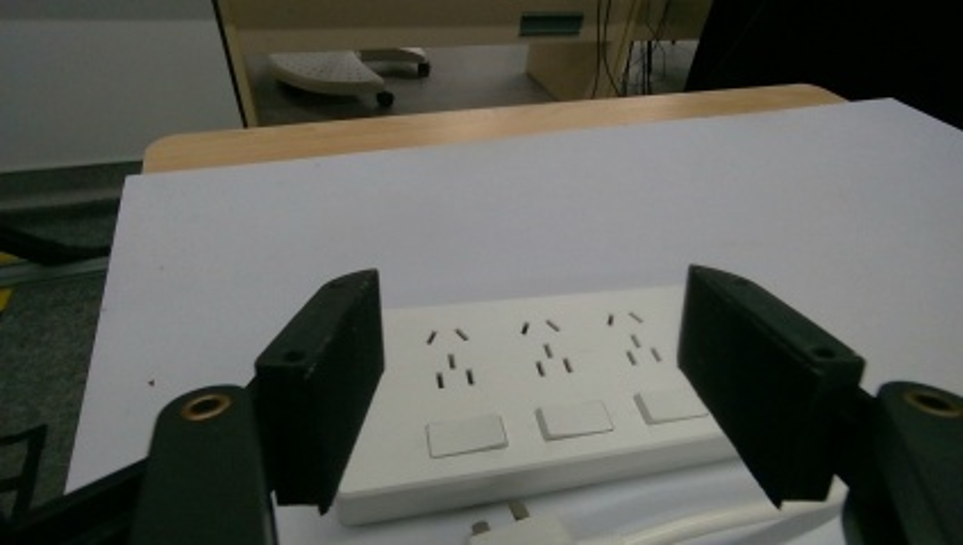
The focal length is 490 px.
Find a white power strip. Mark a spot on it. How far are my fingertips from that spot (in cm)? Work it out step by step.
Where the fingertips would meet: at (523, 305), depth ≈ 11.4 cm
White power strip: at (537, 400), depth ≈ 20.4 cm
Forward = object depth - fingertip depth = 20.4 - 11.4 = 9.0 cm
Right of the fingertips ≈ 1.3 cm
Down from the fingertips ≈ 4.5 cm
Distance = √(forward² + right² + down²) = √(9.0² + 1.3² + 4.5²) = 10.1 cm
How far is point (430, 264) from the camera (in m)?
0.295
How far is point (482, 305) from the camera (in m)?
0.241
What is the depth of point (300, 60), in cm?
171.2
